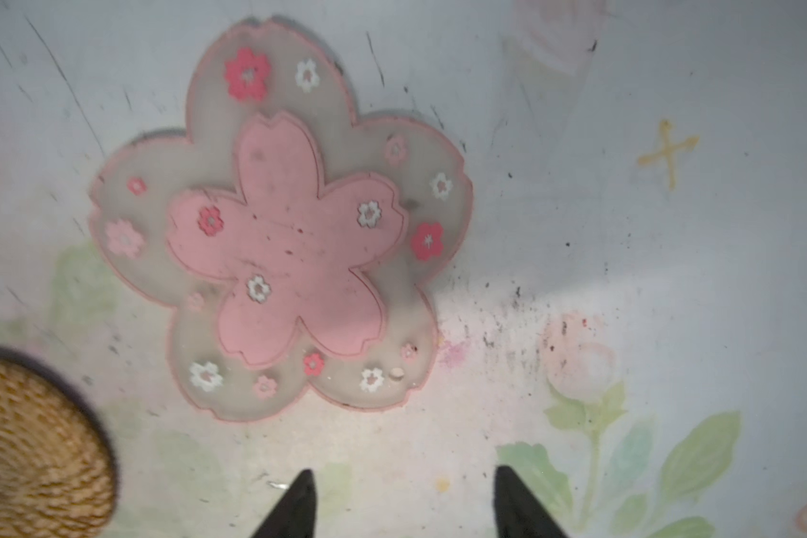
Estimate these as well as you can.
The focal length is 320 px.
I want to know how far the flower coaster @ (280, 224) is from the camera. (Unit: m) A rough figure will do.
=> About 0.14 m
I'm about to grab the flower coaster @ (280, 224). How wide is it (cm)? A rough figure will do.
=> About 14 cm
